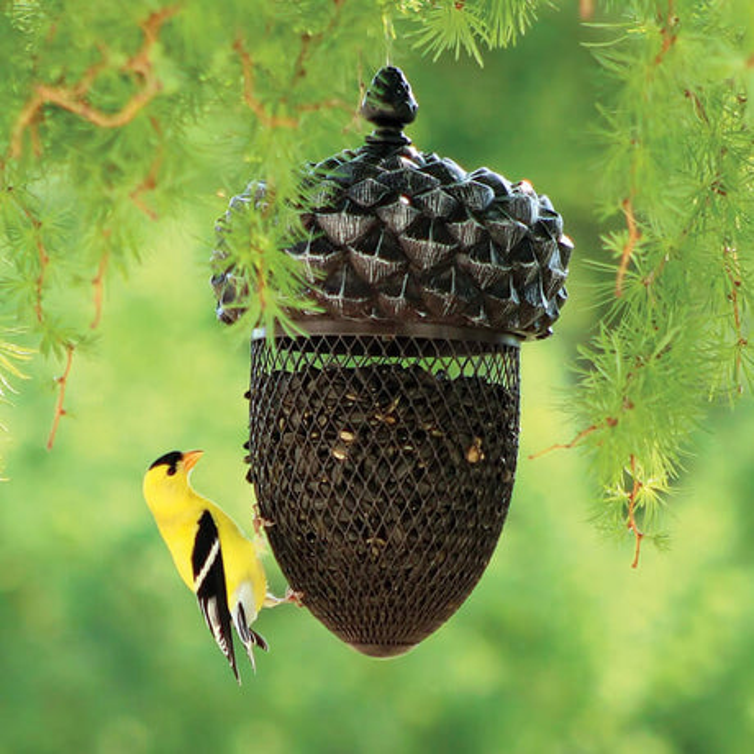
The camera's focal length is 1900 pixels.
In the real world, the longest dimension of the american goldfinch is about 12.6 cm.
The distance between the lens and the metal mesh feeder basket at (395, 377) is 86.1 cm.
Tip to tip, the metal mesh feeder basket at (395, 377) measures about 26.4 cm.
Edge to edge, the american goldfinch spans 4.0 cm.
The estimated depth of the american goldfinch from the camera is 103.3 cm.
